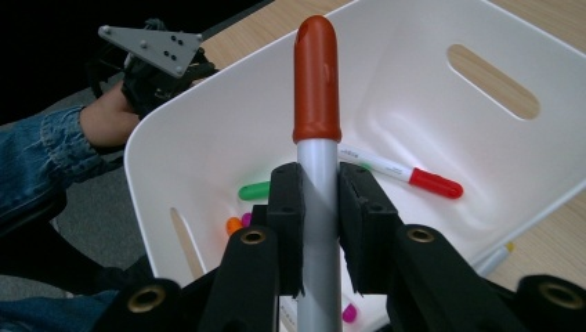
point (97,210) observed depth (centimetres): 103.2
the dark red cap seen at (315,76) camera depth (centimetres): 10.3
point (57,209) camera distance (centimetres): 36.7
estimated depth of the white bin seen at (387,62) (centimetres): 27.7
